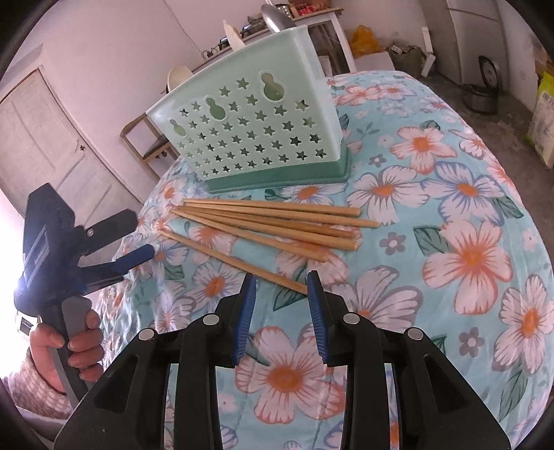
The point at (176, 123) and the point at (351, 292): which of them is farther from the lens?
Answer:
point at (176, 123)
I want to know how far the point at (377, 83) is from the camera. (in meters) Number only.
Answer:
0.259
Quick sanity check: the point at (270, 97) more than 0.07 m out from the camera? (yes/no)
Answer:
Yes.
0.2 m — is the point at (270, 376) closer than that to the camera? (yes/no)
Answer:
Yes.
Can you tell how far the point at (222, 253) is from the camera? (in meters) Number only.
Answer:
0.180
